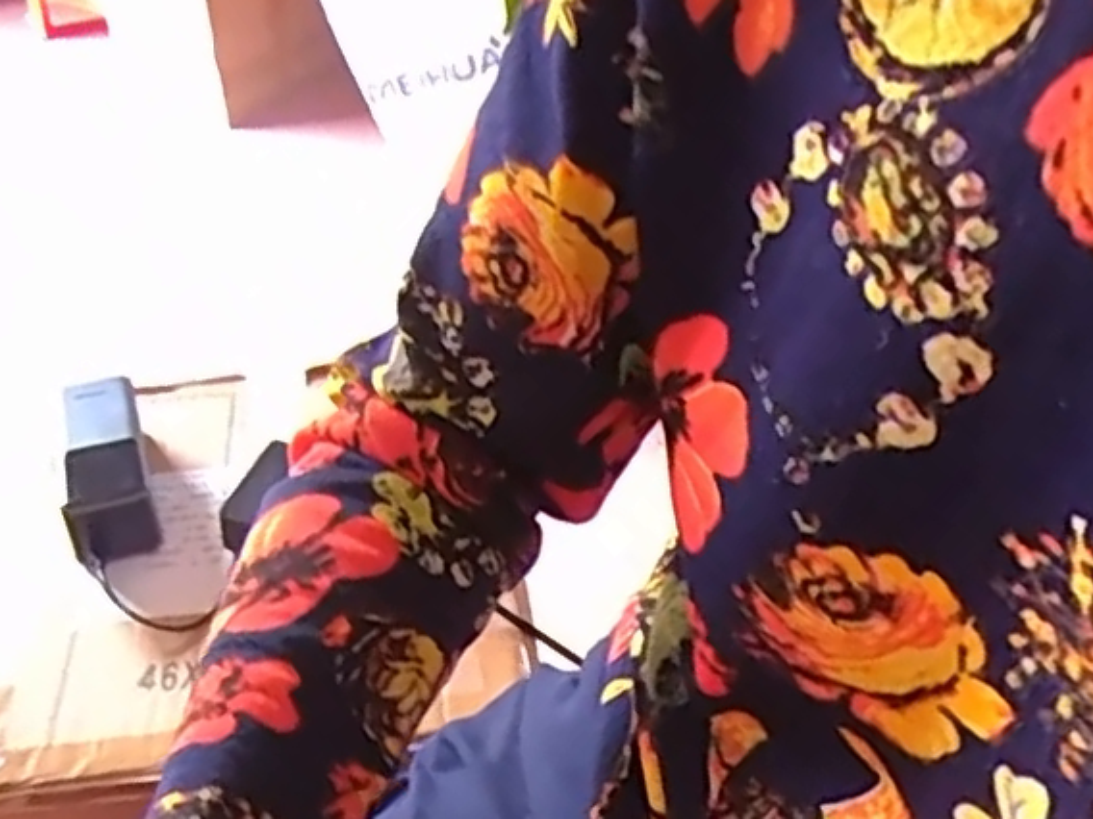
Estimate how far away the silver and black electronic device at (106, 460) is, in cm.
69.8
